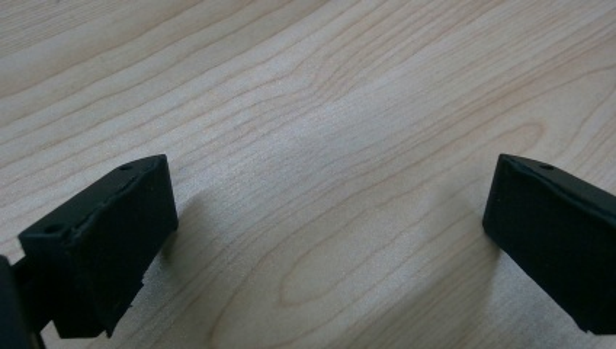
Along the camera's viewing axis, the surface at (257, 144) is 10.6 cm out.
In this image, the depth of the surface at (211, 160) is roughly 10.4 cm.
From where the picture was taken, the surface at (192, 227) is about 9.6 cm away.
A string stretched from the surface at (497, 301) to the surface at (160, 146) would measure 11.4 cm.
The range from the camera to the surface at (531, 70) is 11.8 cm.
The distance of the surface at (531, 70) from the surface at (211, 160) is about 12.2 cm.
From the viewpoint of this photo, the surface at (497, 301) is 8.8 cm away.
